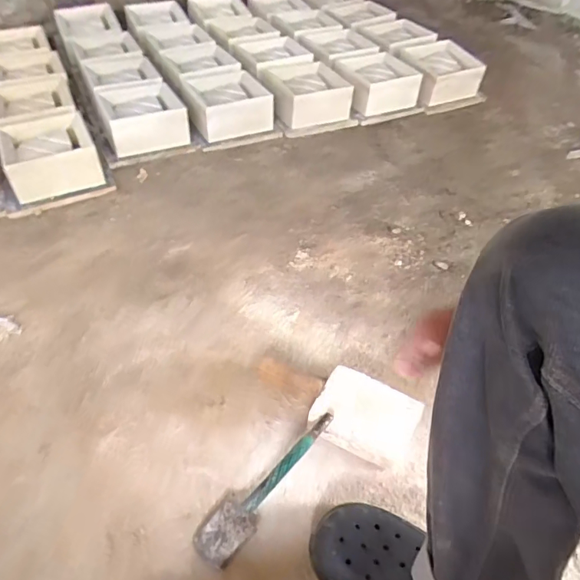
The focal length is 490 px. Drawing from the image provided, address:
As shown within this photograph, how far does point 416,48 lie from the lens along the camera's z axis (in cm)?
160.7

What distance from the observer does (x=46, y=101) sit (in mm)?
1327

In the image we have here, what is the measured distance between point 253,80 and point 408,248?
659 mm

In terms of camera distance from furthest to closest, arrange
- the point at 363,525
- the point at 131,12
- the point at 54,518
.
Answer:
the point at 131,12 > the point at 54,518 > the point at 363,525

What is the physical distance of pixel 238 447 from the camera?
2.318 ft

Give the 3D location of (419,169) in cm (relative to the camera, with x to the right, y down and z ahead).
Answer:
(36.7, -34.1, 138.8)

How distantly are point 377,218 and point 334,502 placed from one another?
2.286 ft

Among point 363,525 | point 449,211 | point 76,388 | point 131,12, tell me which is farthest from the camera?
point 131,12

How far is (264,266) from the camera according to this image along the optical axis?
996 millimetres

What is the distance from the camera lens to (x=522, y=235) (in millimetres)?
322

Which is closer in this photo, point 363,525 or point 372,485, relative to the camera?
point 363,525

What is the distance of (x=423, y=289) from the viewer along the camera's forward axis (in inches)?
39.16

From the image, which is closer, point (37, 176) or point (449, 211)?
point (37, 176)

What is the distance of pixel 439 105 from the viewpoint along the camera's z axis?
1.603 meters

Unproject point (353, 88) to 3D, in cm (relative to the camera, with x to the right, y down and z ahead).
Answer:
(18.1, -57.4, 139.6)

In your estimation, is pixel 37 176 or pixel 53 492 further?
pixel 37 176

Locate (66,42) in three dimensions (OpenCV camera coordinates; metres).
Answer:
(-0.742, -0.821, 1.624)

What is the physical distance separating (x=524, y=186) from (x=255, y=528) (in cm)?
119.9

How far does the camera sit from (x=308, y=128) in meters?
1.387

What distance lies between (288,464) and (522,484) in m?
0.345

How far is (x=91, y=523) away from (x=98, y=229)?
0.638m

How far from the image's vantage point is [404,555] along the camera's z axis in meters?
0.562

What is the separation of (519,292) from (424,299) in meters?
0.666
